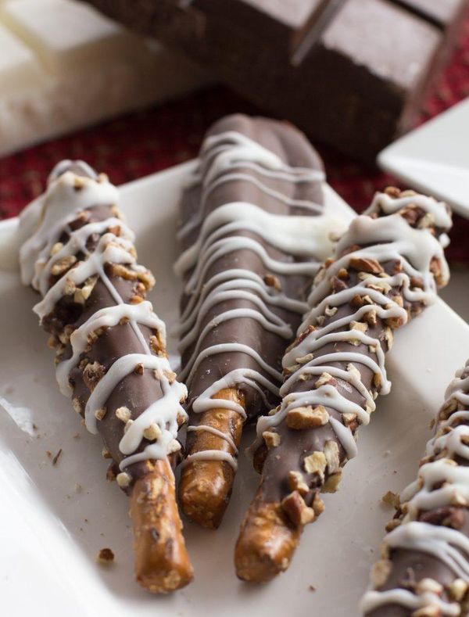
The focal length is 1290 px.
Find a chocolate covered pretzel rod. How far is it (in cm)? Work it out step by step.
Pixel: (111, 355)
Opposite edges: (58, 167), (177, 586)
Apparent span = sqrt((177 - 58)^2 + (586 - 167)^2) = 436 px
Actual span ≈ 11.0 cm
Distance = focal length * actual span / apparent span = 1290 * 11.0 / 436 = 32.5 cm
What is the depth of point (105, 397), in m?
0.318
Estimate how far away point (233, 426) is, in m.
0.319
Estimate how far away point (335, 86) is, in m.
0.427
